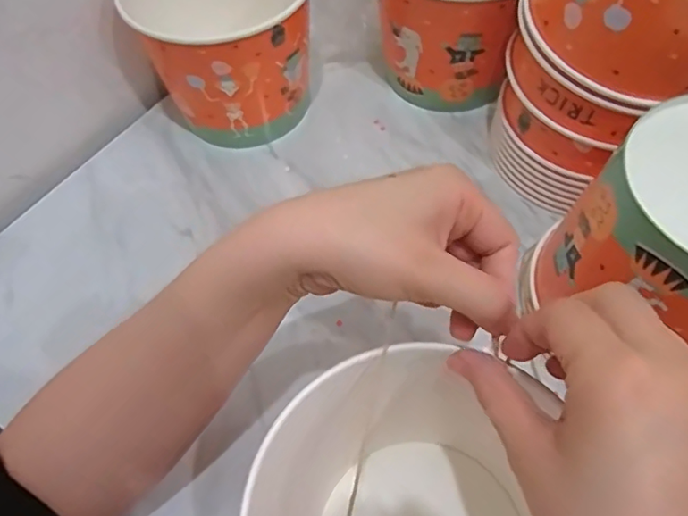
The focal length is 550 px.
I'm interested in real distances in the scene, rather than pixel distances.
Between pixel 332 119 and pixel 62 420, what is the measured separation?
0.366m

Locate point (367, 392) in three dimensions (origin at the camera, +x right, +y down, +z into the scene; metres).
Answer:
(0.013, 0.075, 0.302)

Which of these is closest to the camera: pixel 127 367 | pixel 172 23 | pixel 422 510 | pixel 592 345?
pixel 592 345

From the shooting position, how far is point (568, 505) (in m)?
0.185

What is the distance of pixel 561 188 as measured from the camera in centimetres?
44.9

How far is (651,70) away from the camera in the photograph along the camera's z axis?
34.9cm

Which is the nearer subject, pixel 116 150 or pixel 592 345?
pixel 592 345

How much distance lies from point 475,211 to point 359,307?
0.643ft

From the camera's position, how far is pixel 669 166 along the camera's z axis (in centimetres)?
30.7

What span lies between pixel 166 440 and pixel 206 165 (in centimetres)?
29.8

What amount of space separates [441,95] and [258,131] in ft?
0.582

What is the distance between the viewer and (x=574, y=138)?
16.38 inches

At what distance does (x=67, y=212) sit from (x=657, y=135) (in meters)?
0.475

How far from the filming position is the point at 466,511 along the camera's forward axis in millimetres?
351

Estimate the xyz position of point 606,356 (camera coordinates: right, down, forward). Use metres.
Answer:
(0.090, 0.034, 0.188)

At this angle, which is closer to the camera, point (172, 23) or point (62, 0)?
point (62, 0)

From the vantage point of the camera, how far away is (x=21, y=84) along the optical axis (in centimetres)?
46.5

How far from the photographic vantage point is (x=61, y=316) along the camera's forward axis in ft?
1.527

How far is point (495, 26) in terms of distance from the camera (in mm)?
453

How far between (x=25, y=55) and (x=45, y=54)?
0.016 metres

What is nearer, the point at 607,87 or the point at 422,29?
the point at 607,87

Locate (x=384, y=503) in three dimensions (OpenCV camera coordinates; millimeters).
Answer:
(26, 159, 352)

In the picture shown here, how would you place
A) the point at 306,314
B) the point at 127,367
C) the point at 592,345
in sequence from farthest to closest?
the point at 306,314
the point at 127,367
the point at 592,345
